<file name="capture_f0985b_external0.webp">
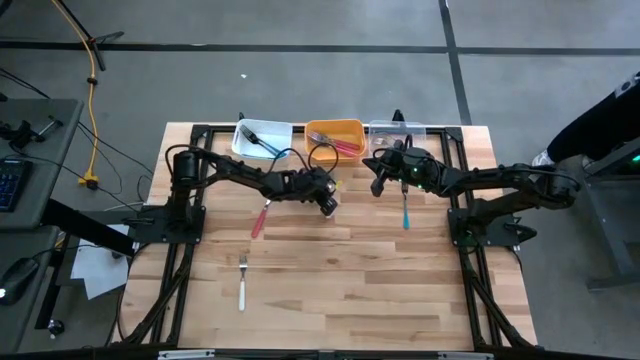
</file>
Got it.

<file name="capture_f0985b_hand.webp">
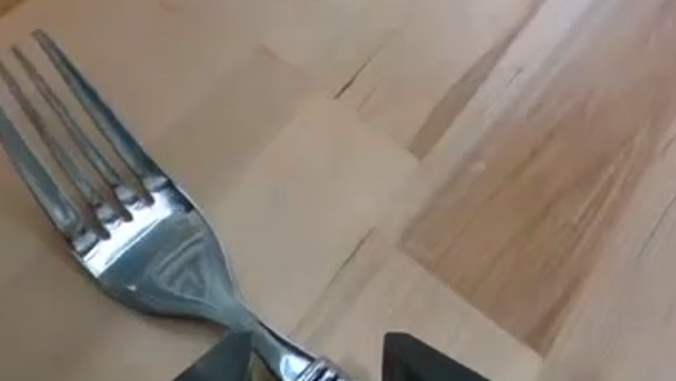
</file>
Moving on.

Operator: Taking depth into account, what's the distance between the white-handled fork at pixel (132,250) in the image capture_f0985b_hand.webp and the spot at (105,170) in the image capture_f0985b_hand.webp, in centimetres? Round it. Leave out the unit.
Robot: 2
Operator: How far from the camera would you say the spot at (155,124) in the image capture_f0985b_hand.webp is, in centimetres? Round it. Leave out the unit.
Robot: 13
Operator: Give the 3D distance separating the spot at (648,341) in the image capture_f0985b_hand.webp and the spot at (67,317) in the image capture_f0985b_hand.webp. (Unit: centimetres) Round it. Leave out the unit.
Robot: 12
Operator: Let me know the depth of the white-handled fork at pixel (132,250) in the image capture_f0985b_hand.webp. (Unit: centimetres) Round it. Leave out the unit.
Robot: 11
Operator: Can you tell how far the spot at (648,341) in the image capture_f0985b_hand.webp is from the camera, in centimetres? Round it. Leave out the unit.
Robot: 14
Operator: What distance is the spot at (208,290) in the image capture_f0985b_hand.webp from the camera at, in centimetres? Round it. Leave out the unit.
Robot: 11
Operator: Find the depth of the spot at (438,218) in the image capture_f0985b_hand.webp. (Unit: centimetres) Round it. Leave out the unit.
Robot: 14
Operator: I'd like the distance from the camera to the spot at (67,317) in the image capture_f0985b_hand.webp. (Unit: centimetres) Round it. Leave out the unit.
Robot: 10
